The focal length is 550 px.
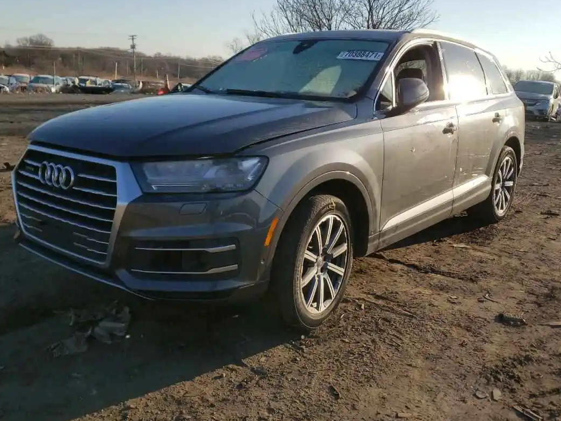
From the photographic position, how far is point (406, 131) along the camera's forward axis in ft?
12.7

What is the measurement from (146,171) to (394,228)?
192cm

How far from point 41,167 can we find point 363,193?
1.92 m

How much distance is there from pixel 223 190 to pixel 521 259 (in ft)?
10.3

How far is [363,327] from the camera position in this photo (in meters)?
3.43

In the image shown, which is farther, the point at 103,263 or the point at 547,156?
the point at 547,156

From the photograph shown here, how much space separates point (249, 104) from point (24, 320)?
192 cm

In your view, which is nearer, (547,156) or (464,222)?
(464,222)

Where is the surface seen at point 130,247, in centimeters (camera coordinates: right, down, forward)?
(-75, 19, 276)

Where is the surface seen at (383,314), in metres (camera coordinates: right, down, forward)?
(0.68, 0.69, 3.60)

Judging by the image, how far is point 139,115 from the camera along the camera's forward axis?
327 cm

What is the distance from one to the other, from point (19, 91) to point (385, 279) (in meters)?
45.8

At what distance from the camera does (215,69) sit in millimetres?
4876

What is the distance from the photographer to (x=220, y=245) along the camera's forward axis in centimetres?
274

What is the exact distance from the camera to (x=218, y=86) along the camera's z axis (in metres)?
4.37

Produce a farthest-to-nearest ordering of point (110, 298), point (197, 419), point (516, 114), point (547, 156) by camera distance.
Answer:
1. point (547, 156)
2. point (516, 114)
3. point (110, 298)
4. point (197, 419)

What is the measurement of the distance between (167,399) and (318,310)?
107cm

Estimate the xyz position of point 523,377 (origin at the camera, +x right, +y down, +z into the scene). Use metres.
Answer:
(1.29, 0.89, 2.86)

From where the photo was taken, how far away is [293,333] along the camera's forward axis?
10.9ft

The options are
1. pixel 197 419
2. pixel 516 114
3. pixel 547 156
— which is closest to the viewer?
pixel 197 419

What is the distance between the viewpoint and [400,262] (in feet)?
15.1

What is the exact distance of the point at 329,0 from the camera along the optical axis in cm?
2481

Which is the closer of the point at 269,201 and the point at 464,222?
the point at 269,201
